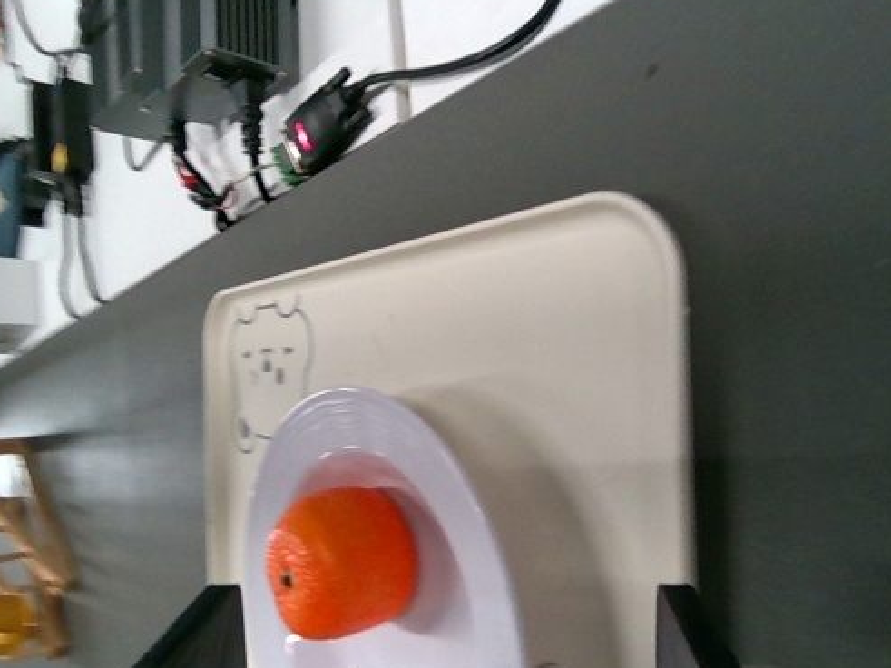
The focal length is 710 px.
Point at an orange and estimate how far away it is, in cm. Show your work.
Position in the image: (342, 549)
Opposite edges: (271, 584), (411, 537)
Apparent size = sqrt((411 - 271)^2 + (584 - 537)^2) = 148 px
Physical size ≈ 6.5 cm
Depth = focal length * physical size / apparent size = 710 * 6.5 / 148 = 31.2 cm
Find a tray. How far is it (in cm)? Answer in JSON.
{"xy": [527, 331], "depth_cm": 29.1}
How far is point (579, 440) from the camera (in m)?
0.271
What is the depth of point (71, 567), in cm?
79.0
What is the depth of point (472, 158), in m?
0.320
